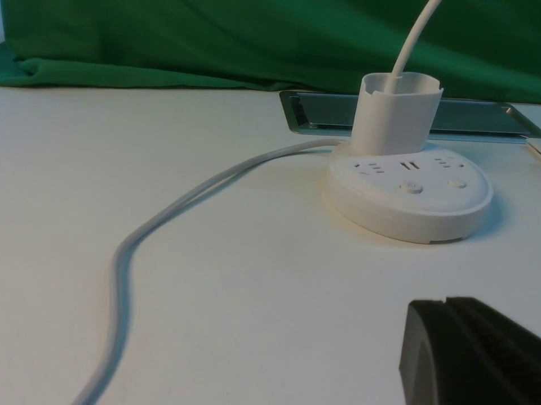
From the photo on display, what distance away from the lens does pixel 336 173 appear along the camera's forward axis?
0.421m

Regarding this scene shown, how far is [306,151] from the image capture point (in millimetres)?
497

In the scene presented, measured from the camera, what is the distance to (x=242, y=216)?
39.9 centimetres

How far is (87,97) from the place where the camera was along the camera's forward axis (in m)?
0.552

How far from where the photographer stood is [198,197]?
415 millimetres

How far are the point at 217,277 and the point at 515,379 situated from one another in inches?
10.35

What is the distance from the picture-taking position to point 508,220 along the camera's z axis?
42.9 centimetres

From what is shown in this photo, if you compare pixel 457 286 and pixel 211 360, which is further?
pixel 457 286

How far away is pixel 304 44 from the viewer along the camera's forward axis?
579 mm

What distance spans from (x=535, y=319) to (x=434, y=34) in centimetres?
37.9

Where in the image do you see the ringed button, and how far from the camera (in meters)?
[411, 188], 0.395 meters

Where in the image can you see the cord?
(201, 187)

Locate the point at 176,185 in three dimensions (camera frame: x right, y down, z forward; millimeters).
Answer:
(-79, -14, 424)

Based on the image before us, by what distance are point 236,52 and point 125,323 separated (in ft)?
1.240

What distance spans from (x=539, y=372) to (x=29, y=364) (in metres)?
0.257

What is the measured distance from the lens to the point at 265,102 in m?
0.584

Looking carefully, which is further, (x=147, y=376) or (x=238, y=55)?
(x=238, y=55)

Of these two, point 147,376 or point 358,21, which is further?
point 358,21

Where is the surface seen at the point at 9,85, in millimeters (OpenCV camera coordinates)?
(-288, -129, 556)
